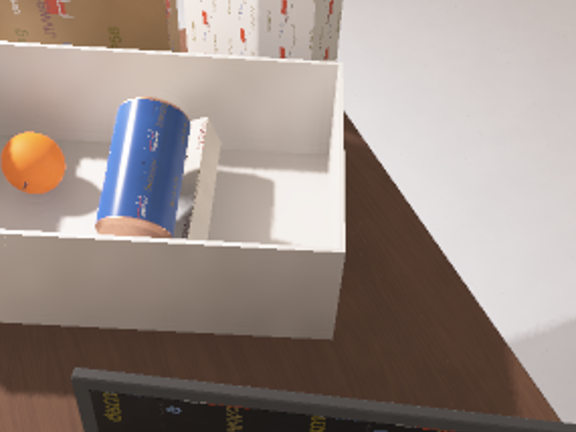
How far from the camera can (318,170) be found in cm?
83.4

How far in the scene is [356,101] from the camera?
7.020ft

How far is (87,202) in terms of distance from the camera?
0.78 meters

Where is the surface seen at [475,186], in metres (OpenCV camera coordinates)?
(0.481, -0.073, 1.911)

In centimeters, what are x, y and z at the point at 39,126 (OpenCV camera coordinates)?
(-27.5, -9.8, 84.1)

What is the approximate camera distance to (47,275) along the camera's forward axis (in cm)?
62.3

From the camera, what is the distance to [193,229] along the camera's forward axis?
679mm

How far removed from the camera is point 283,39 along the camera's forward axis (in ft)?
2.80

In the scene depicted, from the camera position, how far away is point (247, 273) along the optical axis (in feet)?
2.01

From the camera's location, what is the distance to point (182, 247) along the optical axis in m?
0.59
